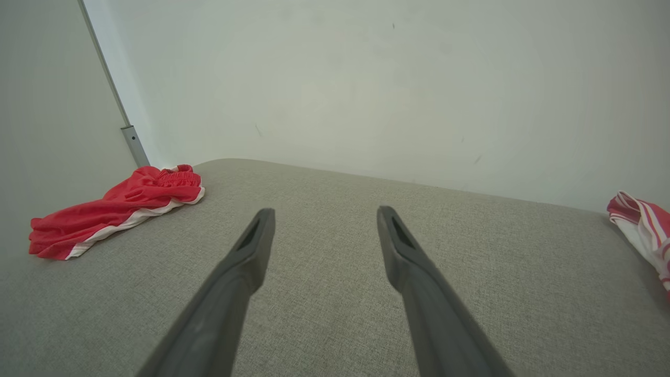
Q: Which is further off, the point at (326, 294) or the point at (556, 186)?
1: the point at (556, 186)
2: the point at (326, 294)
A: 1
Q: What's the camera's distance to the point at (331, 82)?
1: 2311 mm
2: 561 mm
3: 1139 mm
A: 2
Q: How much is the distance from the point at (326, 294) to the point at (221, 66)?
1: 345 mm
2: 718 mm
A: 2
Q: distance from the point at (162, 295) to the point at (315, 269)?
1: 41 mm
2: 282 mm
3: 78 mm
4: 148 mm
A: 4
Q: How far do you reckon the point at (331, 82) is from the point at (556, 186)?
1: 731 mm
2: 480 mm
3: 1113 mm
A: 2
Q: Would you say the point at (162, 295) sits under 400 mm away from the camera?
1: No
2: Yes
A: 2
Q: closest to cam between the point at (221, 66) and the point at (315, 269)?
1: the point at (221, 66)
2: the point at (315, 269)
A: 2
